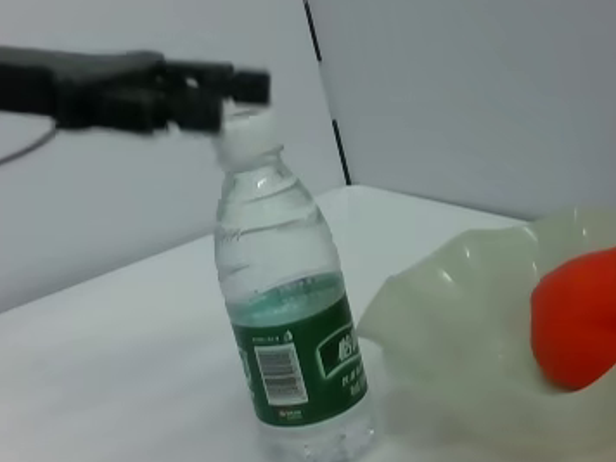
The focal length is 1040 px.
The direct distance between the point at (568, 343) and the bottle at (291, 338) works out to 0.137 meters.
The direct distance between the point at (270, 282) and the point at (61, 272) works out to 0.483 meters.
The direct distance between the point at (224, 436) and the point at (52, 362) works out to 0.218 meters.
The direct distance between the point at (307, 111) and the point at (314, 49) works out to 0.060 meters.
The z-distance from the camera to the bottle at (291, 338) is 0.500 meters.
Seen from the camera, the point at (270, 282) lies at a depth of 0.496 meters.
